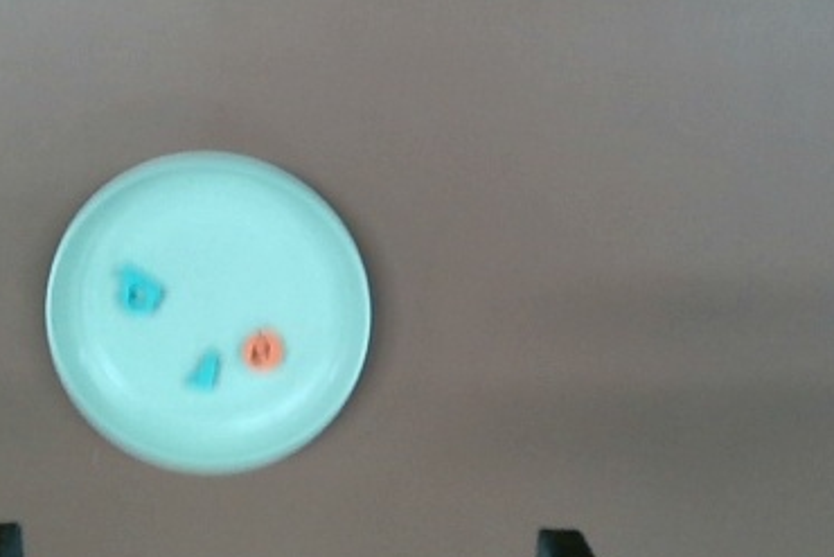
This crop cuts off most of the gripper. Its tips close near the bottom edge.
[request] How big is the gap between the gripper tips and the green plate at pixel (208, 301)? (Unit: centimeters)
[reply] The green plate lies roughly 39.9 cm from the fingertips.
